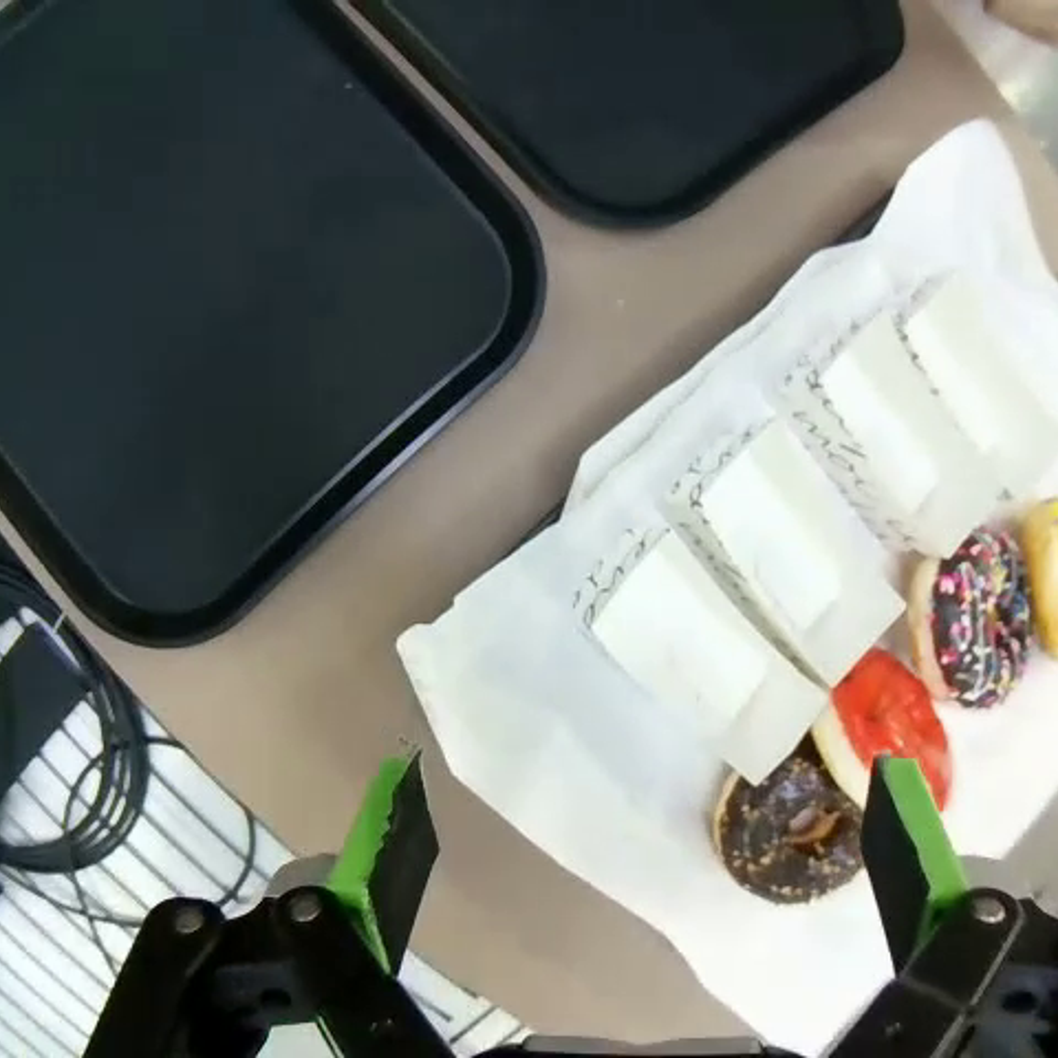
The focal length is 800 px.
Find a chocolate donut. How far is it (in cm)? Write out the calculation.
Position in the image: (785, 829)
Edges: (723, 863), (849, 798)
Size in pixels = sqrt((849 - 723)^2 + (863 - 798)^2) = 142 px
Actual size: about 5.9 cm
Distance = focal length * actual size / size in pixels = 800 * 5.9 / 142 = 33.2 cm
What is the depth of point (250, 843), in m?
0.451
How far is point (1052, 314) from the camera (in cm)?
31.9
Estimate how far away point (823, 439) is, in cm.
28.9
